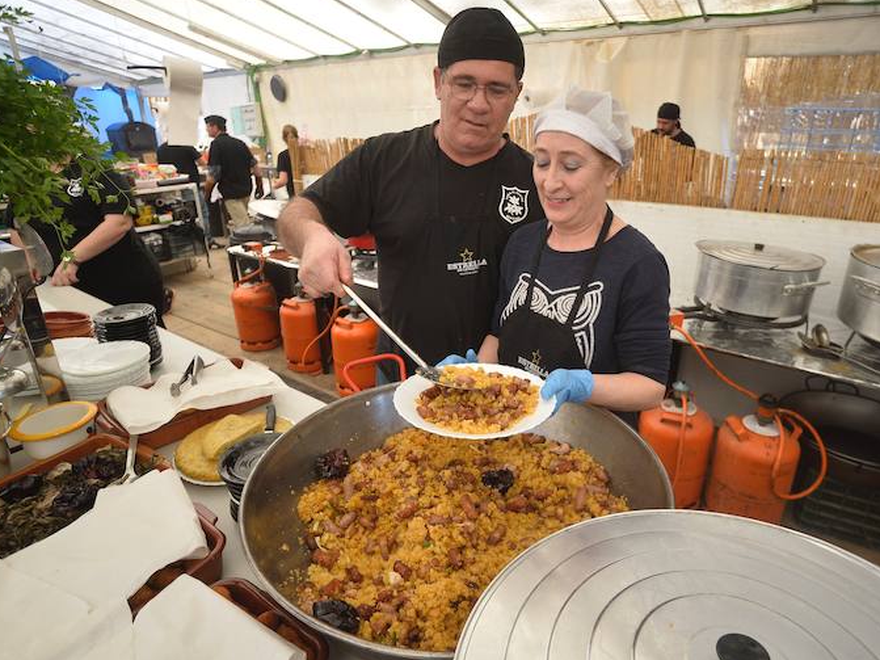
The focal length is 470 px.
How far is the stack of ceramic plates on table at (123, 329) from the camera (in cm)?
206.2
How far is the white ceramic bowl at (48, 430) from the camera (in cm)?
148.0
